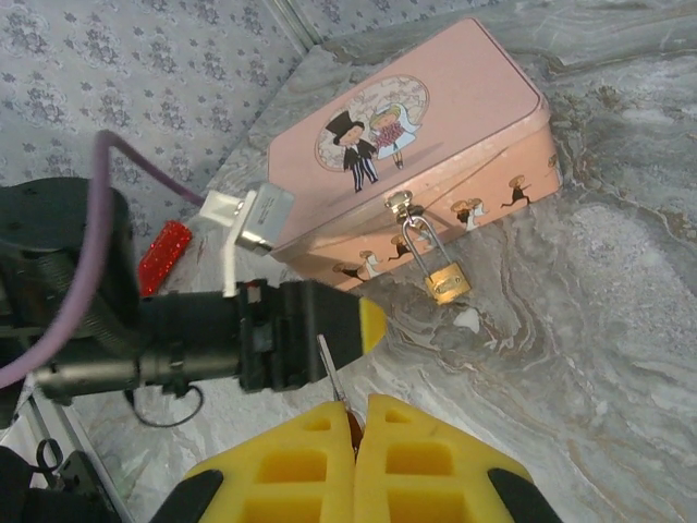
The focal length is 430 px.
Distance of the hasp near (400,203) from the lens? Approximately 12.9 inches
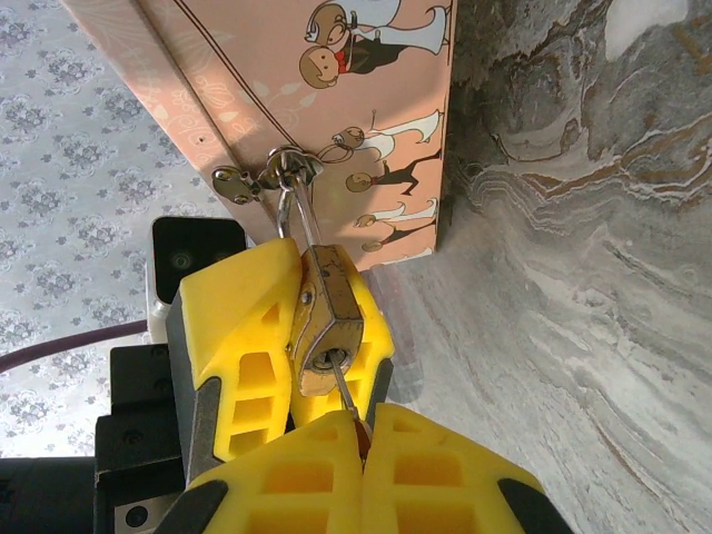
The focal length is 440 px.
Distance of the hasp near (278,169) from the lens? Approximately 5.6 inches
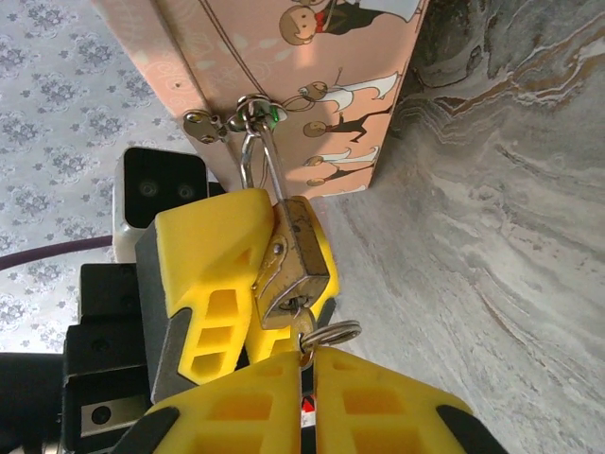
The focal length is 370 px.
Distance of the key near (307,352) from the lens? Approximately 3.6 inches
